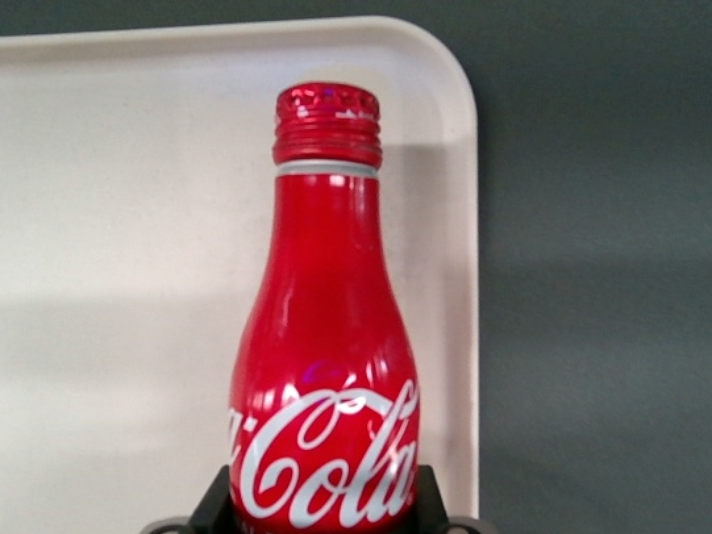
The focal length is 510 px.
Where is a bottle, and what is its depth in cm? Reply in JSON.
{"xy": [324, 400], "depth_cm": 11.8}
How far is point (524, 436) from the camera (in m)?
0.199
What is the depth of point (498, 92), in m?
0.185
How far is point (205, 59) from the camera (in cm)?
18.4
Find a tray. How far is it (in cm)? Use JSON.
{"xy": [99, 167], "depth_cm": 19.0}
